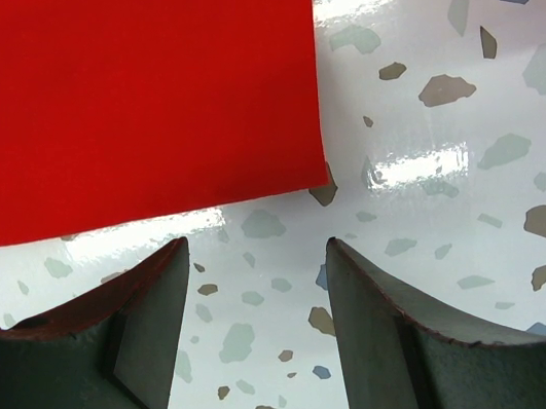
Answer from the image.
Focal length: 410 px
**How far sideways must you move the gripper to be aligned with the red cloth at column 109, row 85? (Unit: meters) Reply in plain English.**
The arm's lateral step to align the jaws with the red cloth at column 109, row 85 is 0.063 m left.

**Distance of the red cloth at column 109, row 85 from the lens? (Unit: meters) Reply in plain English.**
The estimated depth of the red cloth at column 109, row 85 from the camera is 0.172 m.

